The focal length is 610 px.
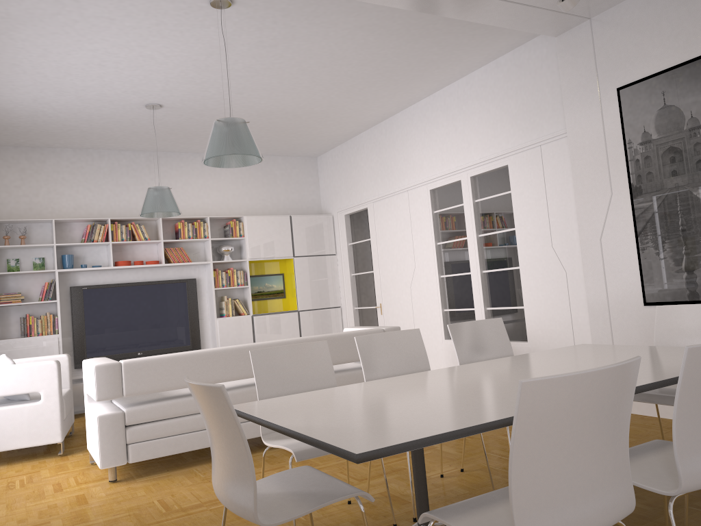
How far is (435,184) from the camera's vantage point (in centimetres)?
738

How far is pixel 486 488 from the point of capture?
349 centimetres

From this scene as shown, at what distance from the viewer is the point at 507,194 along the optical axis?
252 inches

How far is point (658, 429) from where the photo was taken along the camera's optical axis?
4435 millimetres

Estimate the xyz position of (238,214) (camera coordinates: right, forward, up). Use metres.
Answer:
(-1.72, 9.34, 0.56)

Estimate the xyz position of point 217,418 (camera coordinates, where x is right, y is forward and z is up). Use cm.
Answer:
(-45, 207, -57)

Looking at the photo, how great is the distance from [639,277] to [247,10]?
3.79m

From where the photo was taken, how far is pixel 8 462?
527 centimetres

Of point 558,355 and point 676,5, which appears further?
point 676,5

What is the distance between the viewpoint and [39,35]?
494 centimetres

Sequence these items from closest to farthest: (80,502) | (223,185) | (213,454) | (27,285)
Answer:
(213,454) → (80,502) → (27,285) → (223,185)

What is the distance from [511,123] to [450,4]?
190cm

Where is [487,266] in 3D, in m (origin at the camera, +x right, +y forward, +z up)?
(1.52, 6.70, -0.17)

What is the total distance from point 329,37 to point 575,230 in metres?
2.86

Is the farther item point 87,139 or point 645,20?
point 87,139

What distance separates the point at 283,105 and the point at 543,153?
10.2 feet

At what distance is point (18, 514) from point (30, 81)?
4.00 m

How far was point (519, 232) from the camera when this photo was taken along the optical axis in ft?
20.3

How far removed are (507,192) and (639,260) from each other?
1803 millimetres

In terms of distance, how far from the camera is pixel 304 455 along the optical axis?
9.32 ft

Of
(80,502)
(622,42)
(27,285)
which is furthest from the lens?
(27,285)

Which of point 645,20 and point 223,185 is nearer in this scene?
point 645,20

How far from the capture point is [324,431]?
2082 mm
